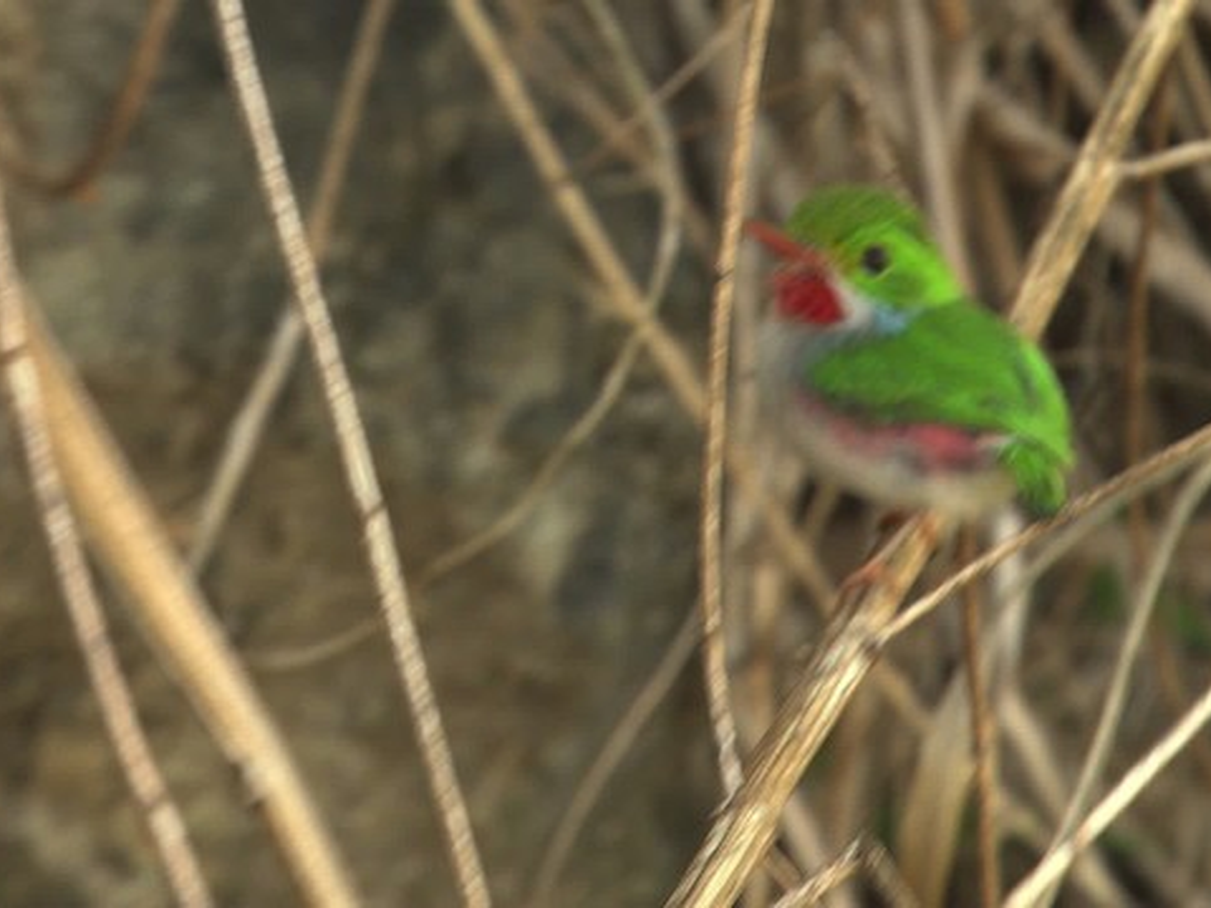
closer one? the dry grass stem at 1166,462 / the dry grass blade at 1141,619 the dry grass stem
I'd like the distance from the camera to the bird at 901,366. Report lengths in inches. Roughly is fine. 31 in
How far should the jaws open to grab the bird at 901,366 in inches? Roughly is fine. 2 in
